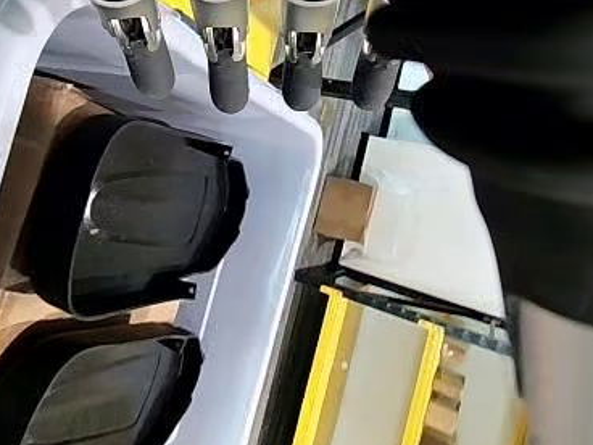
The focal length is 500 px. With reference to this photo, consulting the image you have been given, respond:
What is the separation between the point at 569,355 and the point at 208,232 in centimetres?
38.4

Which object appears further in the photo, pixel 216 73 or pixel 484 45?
pixel 216 73

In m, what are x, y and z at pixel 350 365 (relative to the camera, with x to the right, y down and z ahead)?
(0.165, 0.446, 1.628)

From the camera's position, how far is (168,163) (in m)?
0.35

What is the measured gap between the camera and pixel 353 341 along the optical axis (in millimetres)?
1627

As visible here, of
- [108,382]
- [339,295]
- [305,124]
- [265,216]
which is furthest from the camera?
[339,295]

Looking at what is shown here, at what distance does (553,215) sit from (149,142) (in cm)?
29.2

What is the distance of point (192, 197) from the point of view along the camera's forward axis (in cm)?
39.9

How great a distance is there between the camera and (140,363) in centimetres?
40.5

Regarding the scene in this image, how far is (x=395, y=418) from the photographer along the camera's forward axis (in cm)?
152.7

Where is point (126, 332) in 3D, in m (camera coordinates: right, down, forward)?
(-0.123, 0.080, 0.359)

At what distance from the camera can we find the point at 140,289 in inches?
14.15

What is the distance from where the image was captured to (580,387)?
7.0 centimetres

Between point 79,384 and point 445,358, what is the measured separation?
1.31 meters

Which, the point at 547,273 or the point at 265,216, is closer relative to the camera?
the point at 547,273

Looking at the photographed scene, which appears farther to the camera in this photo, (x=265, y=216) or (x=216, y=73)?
(x=265, y=216)

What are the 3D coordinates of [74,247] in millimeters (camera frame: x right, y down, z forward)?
(-120, 14, 265)

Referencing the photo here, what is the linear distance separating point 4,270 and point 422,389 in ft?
4.46

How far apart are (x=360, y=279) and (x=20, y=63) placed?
1610 mm

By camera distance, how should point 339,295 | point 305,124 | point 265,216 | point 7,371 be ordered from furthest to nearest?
point 339,295, point 265,216, point 305,124, point 7,371

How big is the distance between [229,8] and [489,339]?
4.923 ft

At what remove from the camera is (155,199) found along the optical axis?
1.146 feet

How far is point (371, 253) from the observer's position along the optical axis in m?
1.72
